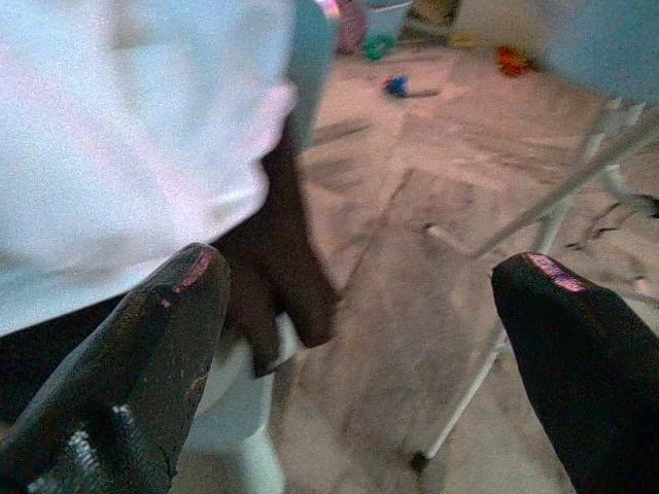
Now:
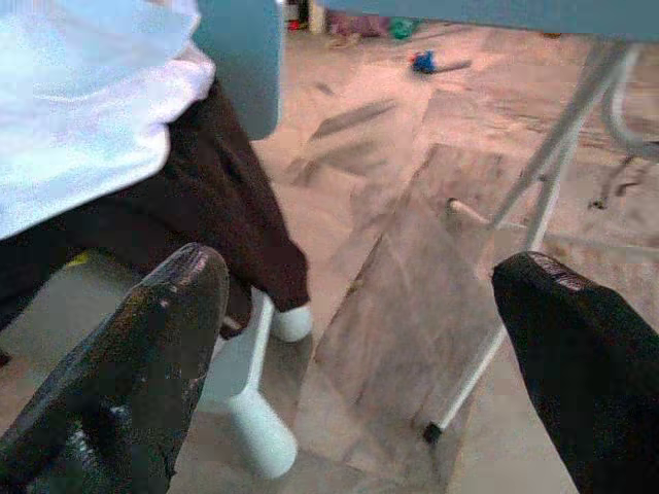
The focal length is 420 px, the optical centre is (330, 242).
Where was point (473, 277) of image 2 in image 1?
[450, 303]
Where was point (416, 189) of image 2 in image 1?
[394, 212]
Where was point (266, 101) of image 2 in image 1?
[302, 123]
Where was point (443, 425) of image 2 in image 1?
[430, 455]
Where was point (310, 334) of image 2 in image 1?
[293, 357]
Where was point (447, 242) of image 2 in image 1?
[425, 267]
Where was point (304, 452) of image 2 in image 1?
[291, 483]
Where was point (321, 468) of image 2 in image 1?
out of view
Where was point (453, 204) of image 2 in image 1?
[430, 229]
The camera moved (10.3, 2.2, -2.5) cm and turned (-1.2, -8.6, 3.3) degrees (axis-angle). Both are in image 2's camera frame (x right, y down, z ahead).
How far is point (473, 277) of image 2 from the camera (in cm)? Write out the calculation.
In image 1: (450, 303)
Lens distortion: small
Corrected for the turn = (450, 303) rotated by (1.2, 8.6, -3.3) degrees = (525, 288)
Disparity in x = 525 − 473 = 52 px
Pixels from centre = 525 − 330 = 195 px
Depth = (focal length × move right − pixels from centre × move ahead) / disparity = (420 × 10.3 − 195 × (-2.5)) / 52 = (4326 − (-487.5)) / 52 = 4813.5 / 52 = 92.6 cm
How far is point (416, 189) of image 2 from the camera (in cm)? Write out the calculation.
In image 1: (394, 212)
Lens distortion: small
Corrected for the turn = (394, 212) rotated by (1.2, 8.6, -3.3) degrees = (458, 196)
Disparity in x = 458 − 416 = 42 px
Pixels from centre = 458 − 330 = 128 px
Depth = (focal length × move right − pixels from centre × move ahead) / disparity = (420 × 10.3 − 128 × (-2.5)) / 42 = (4326 − (-320)) / 42 = 4646 / 42 = 110.6 cm
